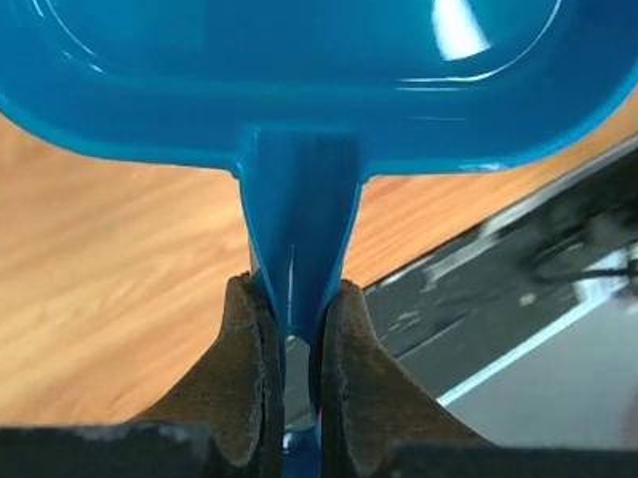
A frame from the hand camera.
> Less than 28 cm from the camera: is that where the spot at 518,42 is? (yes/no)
Yes.
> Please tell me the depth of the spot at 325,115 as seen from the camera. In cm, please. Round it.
Roughly 12 cm.
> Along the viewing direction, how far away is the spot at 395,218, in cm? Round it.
46 cm from the camera.
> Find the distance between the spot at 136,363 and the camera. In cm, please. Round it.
Looks like 41 cm.
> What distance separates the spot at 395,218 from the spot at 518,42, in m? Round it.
roughly 0.33 m
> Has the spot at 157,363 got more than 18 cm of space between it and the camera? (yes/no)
Yes.
